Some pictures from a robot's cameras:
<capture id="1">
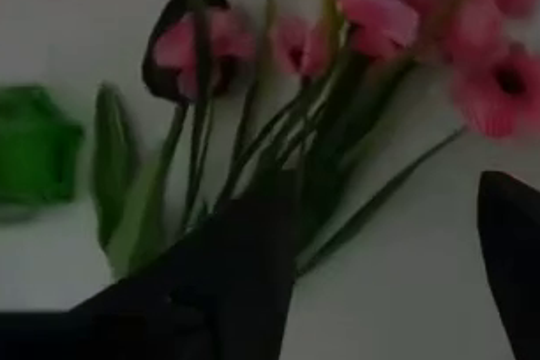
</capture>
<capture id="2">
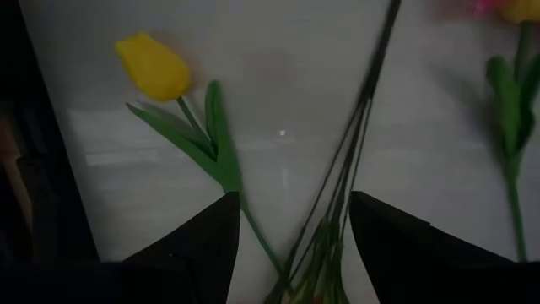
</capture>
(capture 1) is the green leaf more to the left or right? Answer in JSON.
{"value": "left"}
